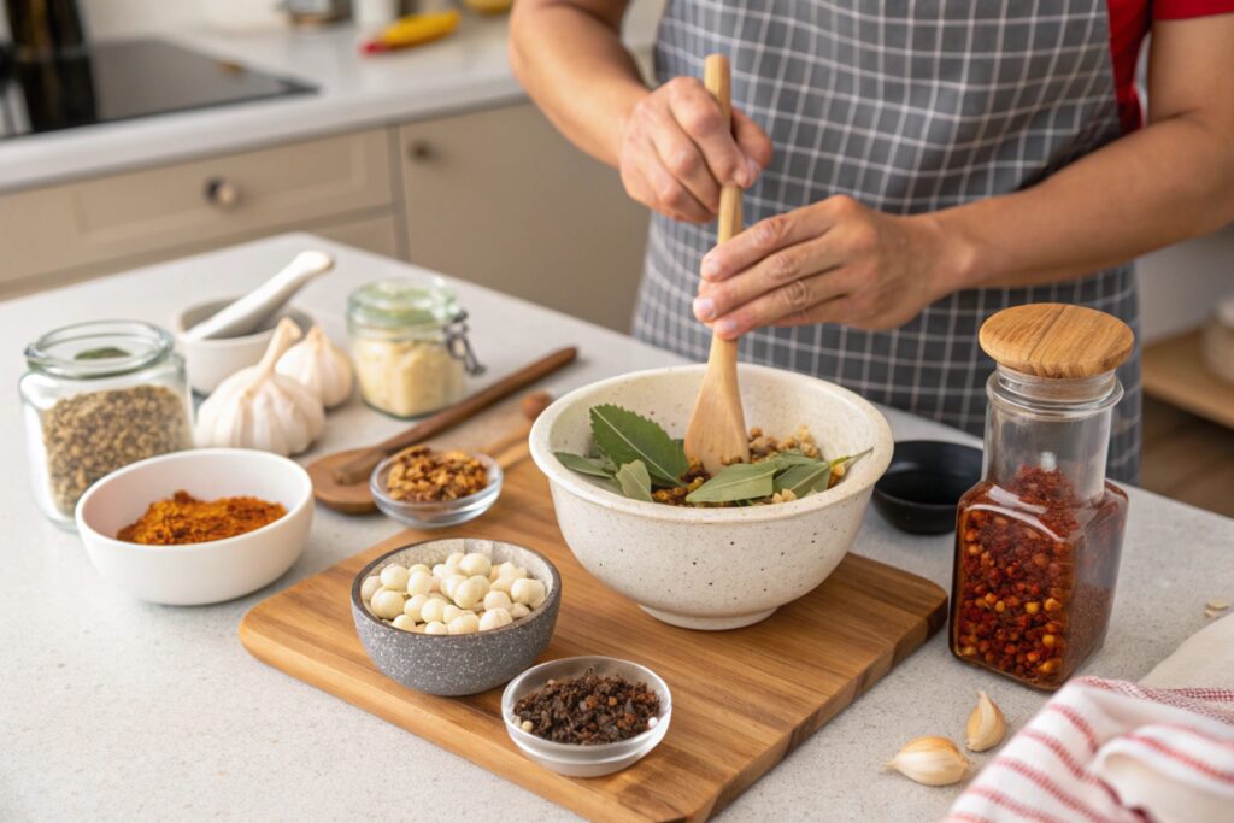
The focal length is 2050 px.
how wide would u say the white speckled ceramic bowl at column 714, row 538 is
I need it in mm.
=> 177 millimetres
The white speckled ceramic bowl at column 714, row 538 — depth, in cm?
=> Roughly 112.4 centimetres.
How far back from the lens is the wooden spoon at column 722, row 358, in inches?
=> The depth is 49.7 inches.
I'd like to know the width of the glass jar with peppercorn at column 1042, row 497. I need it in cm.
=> About 8.5 centimetres, judging by the image.
